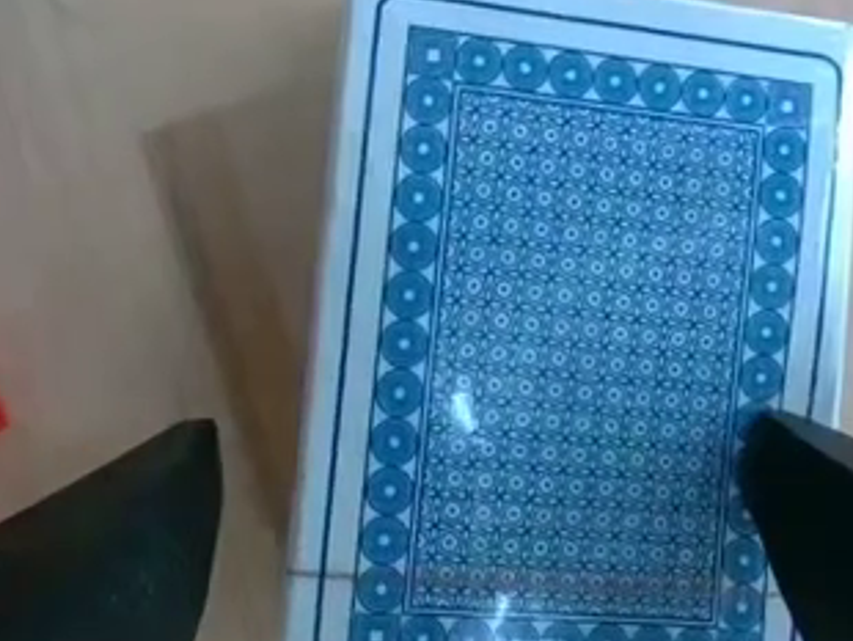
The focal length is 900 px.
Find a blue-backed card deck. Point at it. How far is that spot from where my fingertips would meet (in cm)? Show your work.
Where the fingertips would meet: pixel (510, 466), depth ≈ 10.9 cm
Blue-backed card deck: pixel (584, 259), depth ≈ 10.3 cm
Forward = object depth - fingertip depth = 10.3 - 10.9 = -0.6 cm
Right of the fingertips ≈ 0.8 cm
Down from the fingertips ≈ -2.5 cm
Total distance = √(forward² + right² + down²) = √((-0.6)² + 0.8² + (-2.5)²) = 2.7 cm
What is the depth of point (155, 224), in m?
0.12
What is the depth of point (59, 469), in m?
0.11
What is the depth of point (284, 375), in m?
0.12
